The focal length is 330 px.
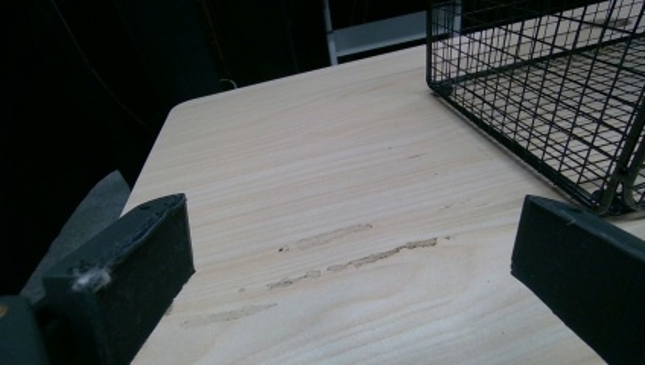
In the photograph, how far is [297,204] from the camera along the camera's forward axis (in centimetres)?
23.3

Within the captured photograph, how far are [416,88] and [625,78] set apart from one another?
182 millimetres

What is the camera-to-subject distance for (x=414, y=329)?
14.6 centimetres

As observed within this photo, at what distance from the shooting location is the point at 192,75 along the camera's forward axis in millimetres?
1440

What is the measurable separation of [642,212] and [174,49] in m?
1.538

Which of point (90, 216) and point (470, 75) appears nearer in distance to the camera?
point (470, 75)

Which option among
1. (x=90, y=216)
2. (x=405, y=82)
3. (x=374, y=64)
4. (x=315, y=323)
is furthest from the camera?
(x=90, y=216)

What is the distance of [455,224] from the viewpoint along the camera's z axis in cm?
19.1

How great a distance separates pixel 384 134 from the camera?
289 mm

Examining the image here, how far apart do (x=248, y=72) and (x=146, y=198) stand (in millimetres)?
1726

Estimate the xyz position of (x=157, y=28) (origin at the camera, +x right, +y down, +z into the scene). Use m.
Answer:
(-0.660, -0.619, 1.310)

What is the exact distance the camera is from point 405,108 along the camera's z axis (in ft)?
1.058

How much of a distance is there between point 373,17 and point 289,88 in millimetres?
1652

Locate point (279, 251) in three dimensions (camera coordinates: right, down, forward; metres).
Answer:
(-0.026, 0.042, 0.199)

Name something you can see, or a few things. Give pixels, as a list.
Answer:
- basket (548, 98)

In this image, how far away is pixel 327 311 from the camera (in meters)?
0.161

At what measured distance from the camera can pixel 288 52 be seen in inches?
72.04

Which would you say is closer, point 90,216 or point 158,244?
point 158,244
